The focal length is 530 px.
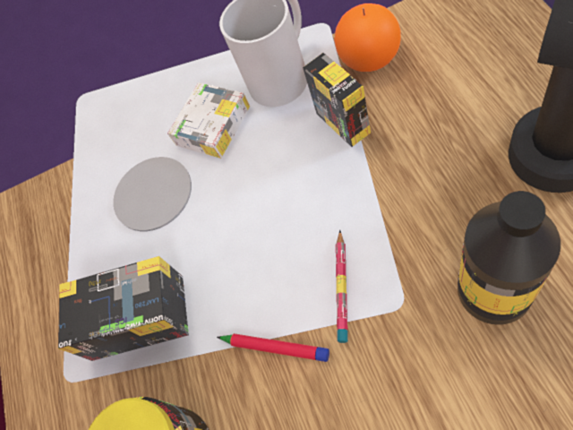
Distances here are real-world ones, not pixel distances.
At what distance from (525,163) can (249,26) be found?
14.27 inches

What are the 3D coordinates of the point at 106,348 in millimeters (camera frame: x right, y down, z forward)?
(-191, 141, 559)

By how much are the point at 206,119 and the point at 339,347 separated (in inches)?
12.76

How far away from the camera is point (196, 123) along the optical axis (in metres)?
0.665

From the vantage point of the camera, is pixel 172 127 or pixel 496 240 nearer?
pixel 496 240

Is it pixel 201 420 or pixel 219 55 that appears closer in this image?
pixel 201 420

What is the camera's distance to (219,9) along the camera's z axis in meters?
2.177

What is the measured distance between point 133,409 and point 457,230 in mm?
359

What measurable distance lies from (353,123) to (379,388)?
0.284m

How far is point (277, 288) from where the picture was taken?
57.3cm

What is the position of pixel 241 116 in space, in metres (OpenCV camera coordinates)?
(-0.058, -0.126, 0.681)

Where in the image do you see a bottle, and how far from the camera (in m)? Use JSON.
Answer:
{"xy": [507, 258], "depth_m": 0.391}

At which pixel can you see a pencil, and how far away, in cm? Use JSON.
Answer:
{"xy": [341, 290], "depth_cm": 54.4}

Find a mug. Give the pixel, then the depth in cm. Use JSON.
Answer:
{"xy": [269, 54], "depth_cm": 60.4}

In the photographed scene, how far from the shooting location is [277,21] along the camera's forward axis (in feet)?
2.145

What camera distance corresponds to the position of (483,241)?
40.2cm

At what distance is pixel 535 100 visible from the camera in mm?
602

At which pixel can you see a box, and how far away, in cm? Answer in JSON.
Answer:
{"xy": [122, 310], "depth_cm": 53.3}

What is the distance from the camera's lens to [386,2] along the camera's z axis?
1.980 m

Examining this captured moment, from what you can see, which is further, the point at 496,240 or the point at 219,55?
the point at 219,55

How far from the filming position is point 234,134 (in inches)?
26.70
